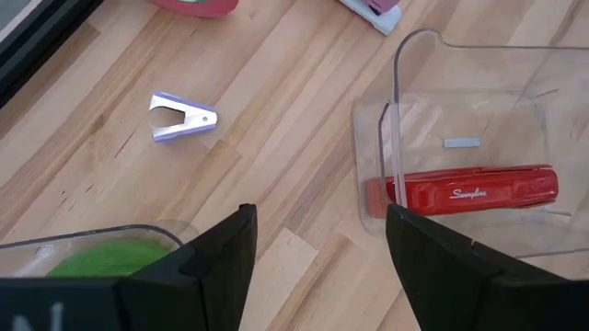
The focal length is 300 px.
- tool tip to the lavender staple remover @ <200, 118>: 187 millimetres.
